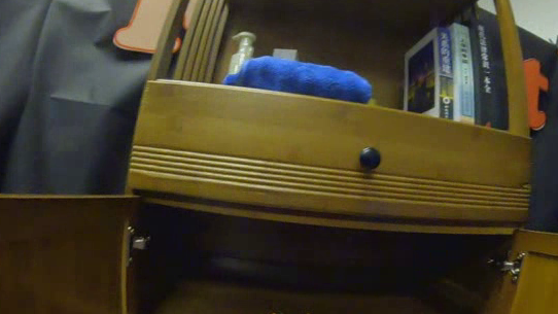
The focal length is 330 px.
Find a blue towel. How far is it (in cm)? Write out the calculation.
Position in the image: (268, 73)
Edge pixels: (241, 69), (370, 87)
Span in pixels = √((370 - 241)² + (87 - 69)²) = 130 px
Real span ≈ 16.5 cm
Depth = focal length · real span / span in pixels = 330 · 16.5 / 130 = 41.9 cm
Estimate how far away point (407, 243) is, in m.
0.667
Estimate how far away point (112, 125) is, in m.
0.656
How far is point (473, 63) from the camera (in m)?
0.506
